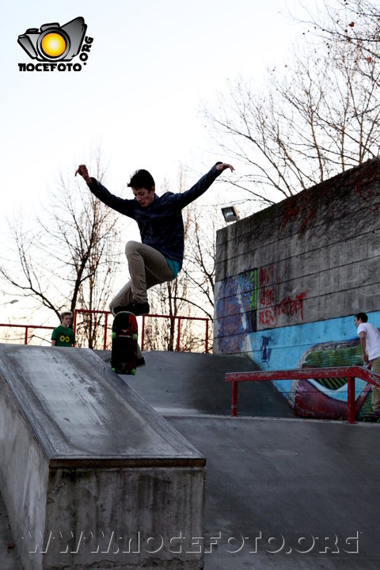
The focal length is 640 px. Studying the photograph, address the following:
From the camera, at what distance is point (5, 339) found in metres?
19.4

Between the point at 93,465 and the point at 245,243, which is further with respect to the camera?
the point at 245,243

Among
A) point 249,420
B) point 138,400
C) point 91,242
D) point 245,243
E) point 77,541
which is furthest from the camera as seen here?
point 91,242

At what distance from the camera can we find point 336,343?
11.8 meters

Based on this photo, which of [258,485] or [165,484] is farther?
[258,485]

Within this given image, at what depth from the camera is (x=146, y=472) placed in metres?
3.76

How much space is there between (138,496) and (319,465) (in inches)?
101

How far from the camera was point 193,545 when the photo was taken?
383 centimetres

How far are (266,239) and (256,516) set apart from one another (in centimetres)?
1024

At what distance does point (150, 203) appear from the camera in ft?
17.5

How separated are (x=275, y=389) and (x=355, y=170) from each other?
4.82 m

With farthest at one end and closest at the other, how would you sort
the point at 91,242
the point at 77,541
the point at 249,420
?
the point at 91,242
the point at 249,420
the point at 77,541

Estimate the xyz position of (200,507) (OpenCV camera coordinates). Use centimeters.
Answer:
(6, 134, 388)

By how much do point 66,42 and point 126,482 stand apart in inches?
425

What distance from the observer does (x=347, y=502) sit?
521 centimetres

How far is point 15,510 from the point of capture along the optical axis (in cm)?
411

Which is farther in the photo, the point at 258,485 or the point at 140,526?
the point at 258,485

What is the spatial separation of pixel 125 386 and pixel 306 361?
8.02 m

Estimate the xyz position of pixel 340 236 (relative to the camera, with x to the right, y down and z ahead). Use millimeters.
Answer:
(2856, -922, 12172)

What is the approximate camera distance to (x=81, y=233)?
27641 millimetres

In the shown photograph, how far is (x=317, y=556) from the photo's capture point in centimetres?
447

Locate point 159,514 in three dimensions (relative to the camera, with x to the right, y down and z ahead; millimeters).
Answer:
(-178, 1342, 3764)

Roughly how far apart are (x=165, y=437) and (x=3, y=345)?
6.53ft
